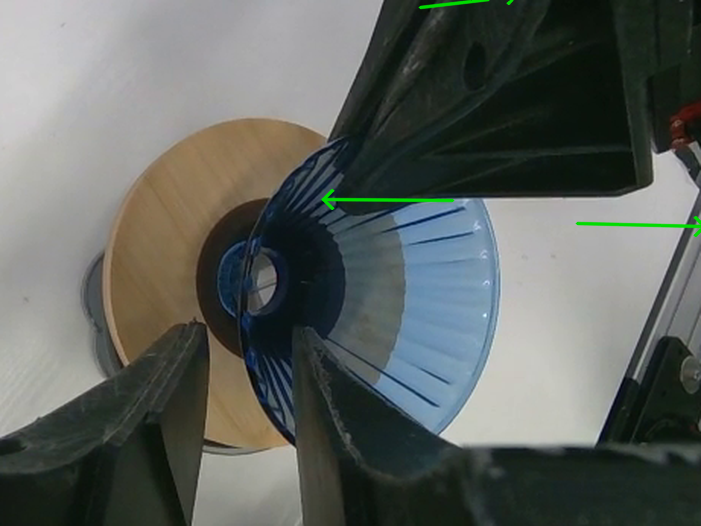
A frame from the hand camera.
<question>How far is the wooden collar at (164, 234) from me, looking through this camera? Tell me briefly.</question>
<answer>7.8in or so.</answer>
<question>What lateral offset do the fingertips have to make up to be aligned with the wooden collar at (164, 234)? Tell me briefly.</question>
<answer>1.1in to the left, more or less.</answer>
